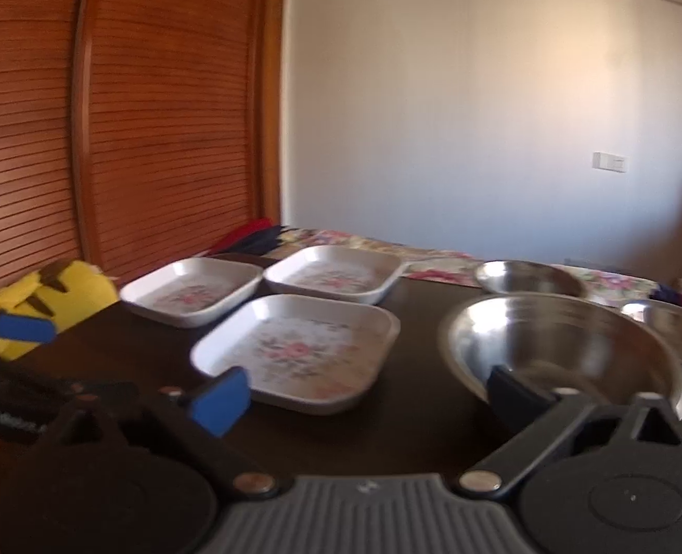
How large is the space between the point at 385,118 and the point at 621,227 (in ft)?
4.754

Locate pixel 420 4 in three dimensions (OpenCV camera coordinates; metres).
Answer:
(0.409, -1.529, 1.734)

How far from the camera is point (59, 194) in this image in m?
0.711

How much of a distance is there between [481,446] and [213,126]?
1.188 metres

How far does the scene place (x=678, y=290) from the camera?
1.382 metres

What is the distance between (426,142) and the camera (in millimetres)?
1988

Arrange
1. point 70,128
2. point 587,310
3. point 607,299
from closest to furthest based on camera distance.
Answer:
point 587,310, point 70,128, point 607,299

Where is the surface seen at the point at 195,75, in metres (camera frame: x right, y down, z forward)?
(-0.448, -0.605, 0.991)

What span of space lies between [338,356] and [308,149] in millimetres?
2172

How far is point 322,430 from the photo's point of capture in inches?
9.29

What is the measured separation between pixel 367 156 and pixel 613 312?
2.044 m

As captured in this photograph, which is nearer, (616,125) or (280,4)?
(616,125)

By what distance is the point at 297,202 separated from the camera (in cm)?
244.9

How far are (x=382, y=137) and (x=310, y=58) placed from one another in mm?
700

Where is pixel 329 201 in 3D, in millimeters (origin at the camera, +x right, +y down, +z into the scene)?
(-73, -465, 2352)

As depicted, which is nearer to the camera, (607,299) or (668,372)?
(668,372)

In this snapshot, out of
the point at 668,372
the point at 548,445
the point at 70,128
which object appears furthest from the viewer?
the point at 70,128

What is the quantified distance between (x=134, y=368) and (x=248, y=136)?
116.6 centimetres

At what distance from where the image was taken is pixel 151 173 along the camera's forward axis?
0.938 metres

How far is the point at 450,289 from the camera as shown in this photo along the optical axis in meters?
0.448

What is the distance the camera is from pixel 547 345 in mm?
280

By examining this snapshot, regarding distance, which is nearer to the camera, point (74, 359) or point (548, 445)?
point (548, 445)

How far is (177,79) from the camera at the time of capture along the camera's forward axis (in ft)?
3.071
